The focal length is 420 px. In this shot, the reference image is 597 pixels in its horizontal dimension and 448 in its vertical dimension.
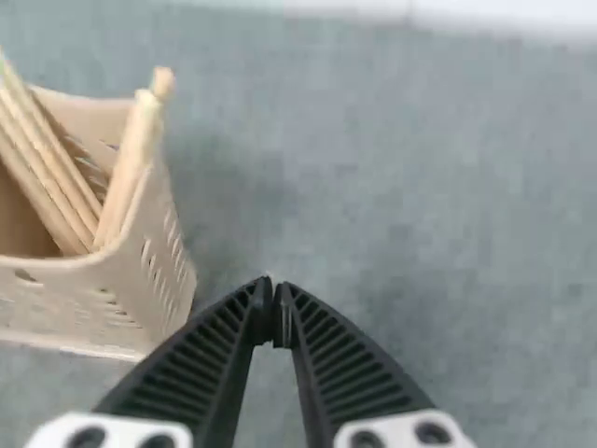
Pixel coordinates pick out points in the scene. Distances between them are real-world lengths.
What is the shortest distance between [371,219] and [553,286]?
0.162 meters

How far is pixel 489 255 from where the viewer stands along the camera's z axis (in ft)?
1.196

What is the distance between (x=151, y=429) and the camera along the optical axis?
0.072 meters

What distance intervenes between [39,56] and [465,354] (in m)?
0.477

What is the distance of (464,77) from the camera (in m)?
0.492

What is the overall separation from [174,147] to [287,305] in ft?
0.987

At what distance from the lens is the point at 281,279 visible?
0.324m

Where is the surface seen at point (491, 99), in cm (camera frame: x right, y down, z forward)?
(20.8, -14.2, 47.9)

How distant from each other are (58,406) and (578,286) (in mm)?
402

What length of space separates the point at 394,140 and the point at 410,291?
0.163 m

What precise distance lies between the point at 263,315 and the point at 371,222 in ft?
0.841

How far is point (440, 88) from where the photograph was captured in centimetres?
47.6

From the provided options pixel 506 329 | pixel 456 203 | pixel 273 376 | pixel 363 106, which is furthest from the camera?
pixel 363 106

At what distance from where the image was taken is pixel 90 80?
41.0 centimetres

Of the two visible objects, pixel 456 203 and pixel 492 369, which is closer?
pixel 492 369

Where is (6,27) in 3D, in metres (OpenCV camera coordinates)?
(-0.316, -0.206, 0.435)

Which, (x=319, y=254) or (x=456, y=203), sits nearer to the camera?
(x=319, y=254)

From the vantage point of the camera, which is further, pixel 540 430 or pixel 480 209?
pixel 480 209

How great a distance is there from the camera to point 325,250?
0.343 m

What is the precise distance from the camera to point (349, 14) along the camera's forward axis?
51.5 cm

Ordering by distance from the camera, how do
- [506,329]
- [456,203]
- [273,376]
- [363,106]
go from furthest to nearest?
[363,106] → [456,203] → [506,329] → [273,376]

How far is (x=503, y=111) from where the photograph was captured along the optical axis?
0.472 meters

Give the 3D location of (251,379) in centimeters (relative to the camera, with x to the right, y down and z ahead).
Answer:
(-3.8, 10.4, 28.3)
